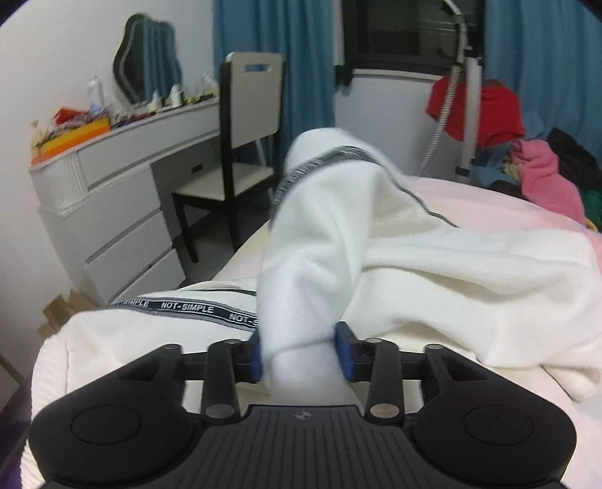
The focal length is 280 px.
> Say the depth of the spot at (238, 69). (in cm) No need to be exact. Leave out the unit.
79
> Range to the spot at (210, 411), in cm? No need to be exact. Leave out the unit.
6
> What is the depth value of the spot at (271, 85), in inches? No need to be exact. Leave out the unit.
39
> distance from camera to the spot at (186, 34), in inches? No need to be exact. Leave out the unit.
44
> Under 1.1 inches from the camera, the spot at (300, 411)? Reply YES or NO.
NO
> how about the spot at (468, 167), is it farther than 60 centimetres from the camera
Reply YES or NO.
YES
